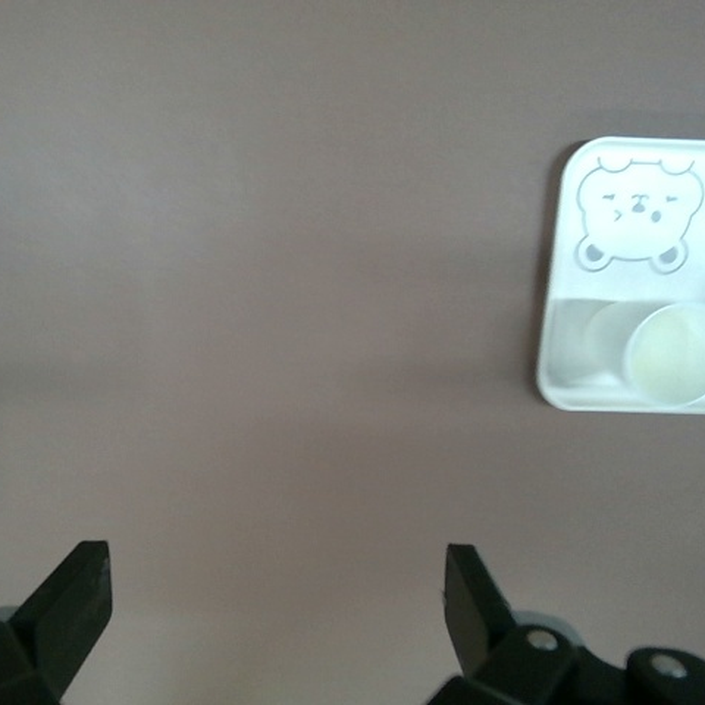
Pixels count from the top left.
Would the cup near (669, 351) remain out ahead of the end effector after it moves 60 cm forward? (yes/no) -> No
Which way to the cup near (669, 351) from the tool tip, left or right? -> It's right for the cup near (669, 351).
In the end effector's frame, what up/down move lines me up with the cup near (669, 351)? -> Shift 4.6 cm up.
